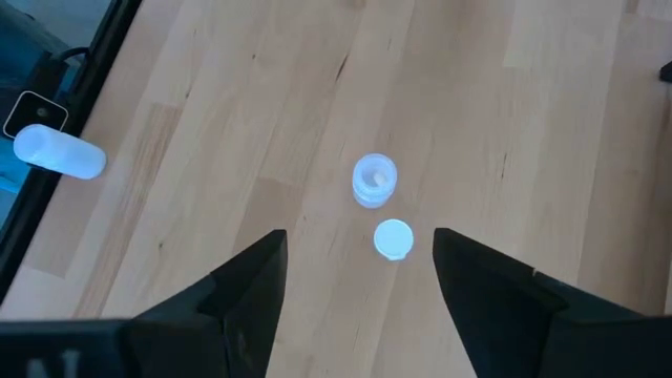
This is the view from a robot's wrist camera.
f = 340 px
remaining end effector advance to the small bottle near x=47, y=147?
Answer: 16.9 cm
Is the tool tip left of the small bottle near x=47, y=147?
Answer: no
